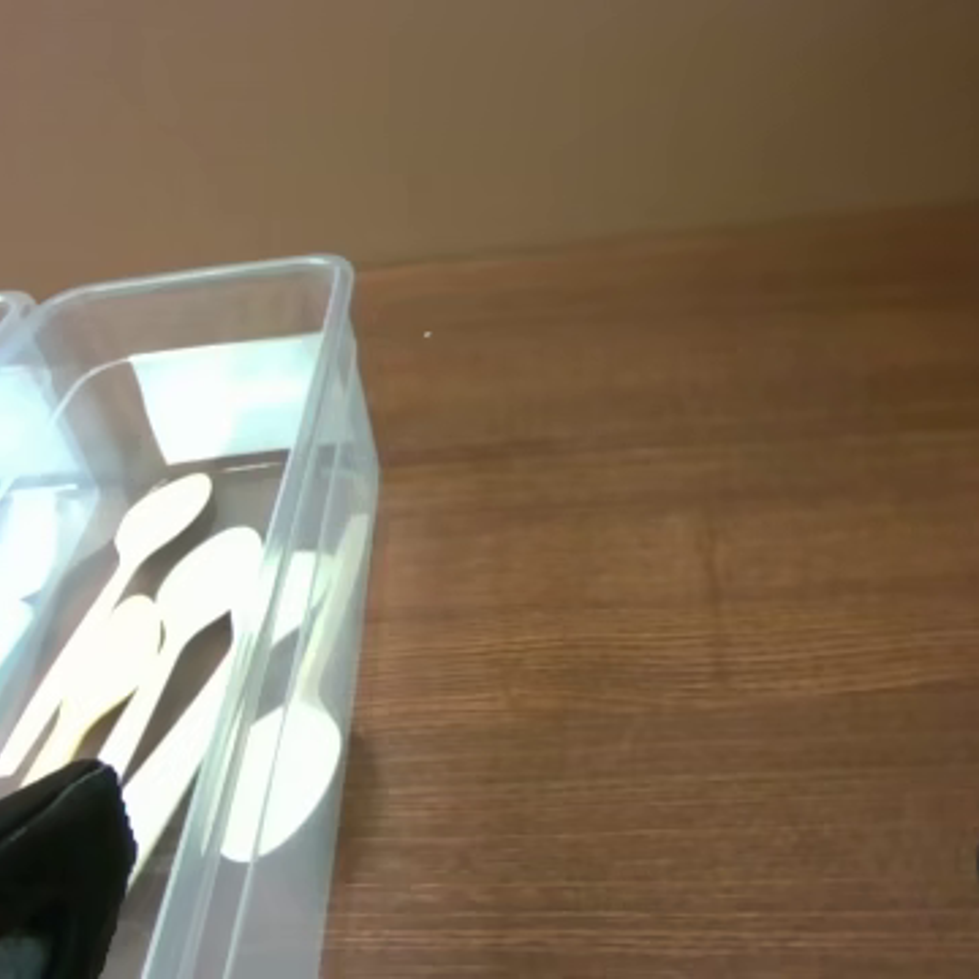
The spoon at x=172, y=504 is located 34 centimeters from the end effector's fingertips.
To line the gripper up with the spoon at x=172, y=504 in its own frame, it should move 17 centimeters to the left and 10 centimeters down.
